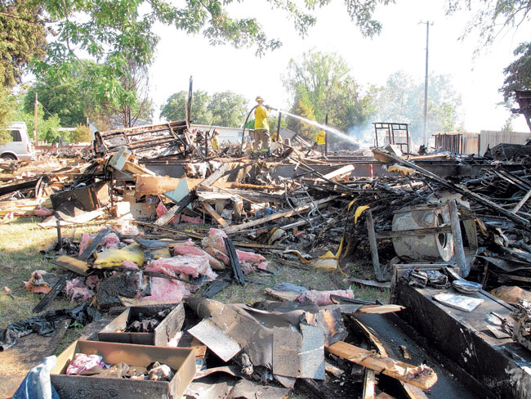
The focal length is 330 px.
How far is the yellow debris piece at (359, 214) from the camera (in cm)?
486.7
